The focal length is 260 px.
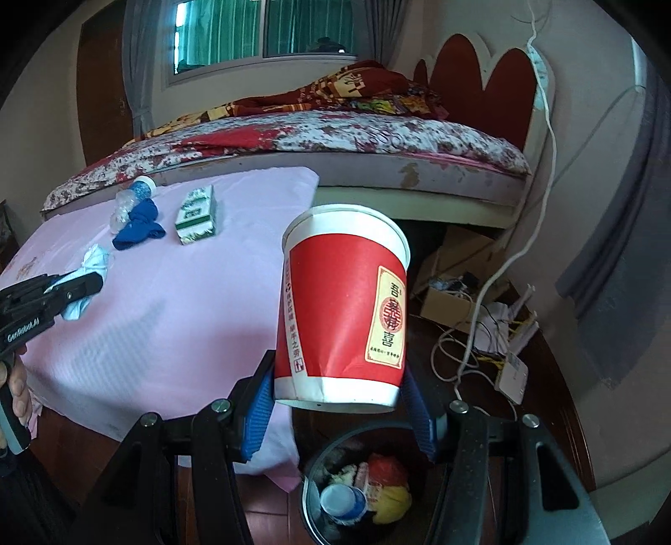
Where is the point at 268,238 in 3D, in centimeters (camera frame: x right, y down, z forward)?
(-9.0, -6.7, 32.4)

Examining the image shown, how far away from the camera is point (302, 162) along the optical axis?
1.943 ft

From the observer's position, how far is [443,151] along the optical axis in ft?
2.014

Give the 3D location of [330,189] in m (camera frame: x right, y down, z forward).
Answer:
(-0.021, -0.272, 0.665)

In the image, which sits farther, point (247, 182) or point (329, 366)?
point (247, 182)

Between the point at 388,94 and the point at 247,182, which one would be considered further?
the point at 388,94

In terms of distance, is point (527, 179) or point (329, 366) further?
point (527, 179)

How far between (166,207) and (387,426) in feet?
1.882

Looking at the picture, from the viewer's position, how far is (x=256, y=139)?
0.557 m

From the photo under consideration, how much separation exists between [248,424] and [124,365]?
214mm

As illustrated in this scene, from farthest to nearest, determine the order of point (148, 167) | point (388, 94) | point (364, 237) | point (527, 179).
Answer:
point (388, 94)
point (527, 179)
point (148, 167)
point (364, 237)

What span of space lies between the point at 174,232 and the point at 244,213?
123mm

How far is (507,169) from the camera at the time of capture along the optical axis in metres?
0.614

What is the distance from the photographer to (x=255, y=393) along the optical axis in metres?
0.081

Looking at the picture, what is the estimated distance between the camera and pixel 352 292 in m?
0.094

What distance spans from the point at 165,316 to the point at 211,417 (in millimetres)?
213

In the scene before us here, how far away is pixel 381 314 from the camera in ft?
0.312

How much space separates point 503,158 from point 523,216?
0.841 feet

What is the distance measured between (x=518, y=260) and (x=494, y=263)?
0.339 ft

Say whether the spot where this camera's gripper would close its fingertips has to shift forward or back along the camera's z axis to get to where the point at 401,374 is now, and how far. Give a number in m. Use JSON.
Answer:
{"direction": "back", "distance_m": 0.034}

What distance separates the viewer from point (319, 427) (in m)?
0.559

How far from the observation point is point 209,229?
0.322 m

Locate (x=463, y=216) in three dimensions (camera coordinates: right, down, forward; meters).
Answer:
(0.410, -0.239, 0.749)

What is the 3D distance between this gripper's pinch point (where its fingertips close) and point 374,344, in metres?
0.045

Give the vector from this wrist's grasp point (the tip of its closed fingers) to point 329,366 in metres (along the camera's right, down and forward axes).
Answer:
(-0.004, -0.011, -0.048)

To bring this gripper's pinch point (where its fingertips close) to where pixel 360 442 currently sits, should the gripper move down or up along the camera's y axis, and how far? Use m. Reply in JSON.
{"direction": "down", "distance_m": 0.231}

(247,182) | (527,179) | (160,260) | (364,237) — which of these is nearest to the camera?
(364,237)
